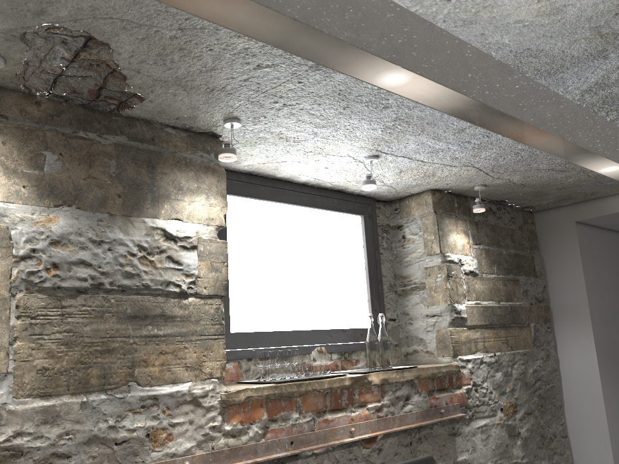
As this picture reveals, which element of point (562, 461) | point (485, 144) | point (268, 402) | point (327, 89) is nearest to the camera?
point (327, 89)

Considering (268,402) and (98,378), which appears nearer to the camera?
(98,378)

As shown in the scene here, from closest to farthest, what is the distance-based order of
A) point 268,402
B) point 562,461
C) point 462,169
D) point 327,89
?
point 327,89 → point 268,402 → point 462,169 → point 562,461

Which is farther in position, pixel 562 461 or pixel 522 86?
pixel 562 461

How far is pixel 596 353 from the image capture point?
13.8 ft

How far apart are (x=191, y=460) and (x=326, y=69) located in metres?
1.50

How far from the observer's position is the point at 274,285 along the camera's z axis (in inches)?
124

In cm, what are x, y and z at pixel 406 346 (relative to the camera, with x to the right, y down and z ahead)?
(62, 73, 374)

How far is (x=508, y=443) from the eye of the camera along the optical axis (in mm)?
3680

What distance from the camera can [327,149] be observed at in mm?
2839

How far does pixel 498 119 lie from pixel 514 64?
41.5 inches

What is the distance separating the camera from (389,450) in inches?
115

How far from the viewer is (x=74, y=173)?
2.11 m

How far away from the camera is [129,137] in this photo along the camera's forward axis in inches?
90.0

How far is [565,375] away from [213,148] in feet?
10.7

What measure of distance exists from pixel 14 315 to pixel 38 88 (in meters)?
0.78

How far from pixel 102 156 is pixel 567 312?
3.58 metres

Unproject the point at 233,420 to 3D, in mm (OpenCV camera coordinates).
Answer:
(-305, 755, 2349)

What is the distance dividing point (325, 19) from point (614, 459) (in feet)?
14.1

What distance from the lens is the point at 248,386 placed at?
2454 millimetres

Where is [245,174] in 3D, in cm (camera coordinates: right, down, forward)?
(-34, -31, 312)

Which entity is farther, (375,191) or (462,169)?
(375,191)

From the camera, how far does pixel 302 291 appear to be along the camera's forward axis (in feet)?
10.8
